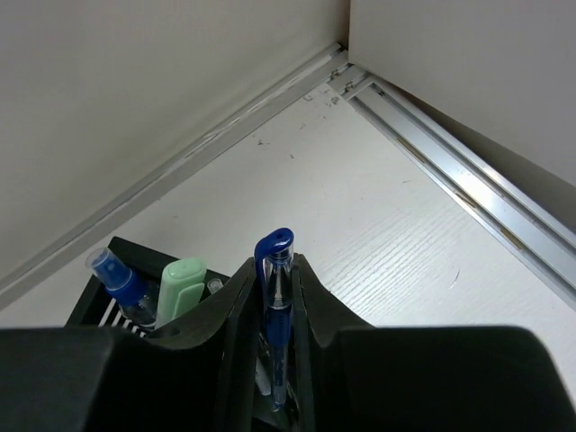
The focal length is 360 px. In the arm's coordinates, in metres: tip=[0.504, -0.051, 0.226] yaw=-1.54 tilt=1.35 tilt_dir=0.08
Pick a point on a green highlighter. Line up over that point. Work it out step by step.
Green highlighter: pixel (180, 283)
Going straight down, the gripper lands at: (277, 264)
Error right in the image ≈ -0.058 m
Error up in the image ≈ 0.003 m
Image right, in the arm's axes = (cos(yaw), sin(yaw)) = (cos(-1.54), sin(-1.54)) = (0.031, -1.000)
Image up, in the arm's axes = (-sin(yaw), cos(yaw)) = (1.000, 0.031)
Move = error right × image right + error up × image up = -0.058 × (0.031, -1.000) + 0.003 × (1.000, 0.031) = (0.001, 0.058) m
Target = tip + move = (0.504, -0.051) + (0.001, 0.058) = (0.505, 0.007) m
Length of the move = √(0.001² + 0.058²) = 0.058 m
Already lined up (within 0.02 m)? 0.058 ≥ 0.02, so no
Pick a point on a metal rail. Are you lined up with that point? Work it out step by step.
Metal rail: pixel (449, 143)
Going straight down, the gripper lands at: (277, 264)
Error right in the image ≈ 0.137 m
Error up in the image ≈ 0.196 m
Image right, in the arm's axes = (cos(yaw), sin(yaw)) = (cos(-1.54), sin(-1.54)) = (0.031, -1.000)
Image up, in the arm's axes = (-sin(yaw), cos(yaw)) = (1.000, 0.031)
Move = error right × image right + error up × image up = 0.137 × (0.031, -1.000) + 0.196 × (1.000, 0.031) = (0.200, -0.131) m
Target = tip + move = (0.504, -0.051) + (0.200, -0.131) = (0.704, -0.182) m
Length of the move = √(0.200² + (-0.131)²) = 0.239 m
Lined up (within 0.02 m)? 0.239 ≥ 0.02, so no
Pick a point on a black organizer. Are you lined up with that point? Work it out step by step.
Black organizer: pixel (88, 302)
Going straight down, the gripper lands at: (277, 264)
Error right in the image ≈ -0.149 m
Error up in the image ≈ 0.008 m (measured in the arm's xy plane; from this camera angle, the point appears below the landing spot)
Image right, in the arm's axes = (cos(yaw), sin(yaw)) = (cos(-1.54), sin(-1.54)) = (0.031, -1.000)
Image up, in the arm's axes = (-sin(yaw), cos(yaw)) = (1.000, 0.031)
Move = error right × image right + error up × image up = -0.149 × (0.031, -1.000) + 0.008 × (1.000, 0.031) = (0.003, 0.149) m
Target = tip + move = (0.504, -0.051) + (0.003, 0.149) = (0.507, 0.098) m
Length of the move = √(0.003² + 0.149²) = 0.149 m
Lined up (within 0.02 m)? 0.149 ≥ 0.02, so no
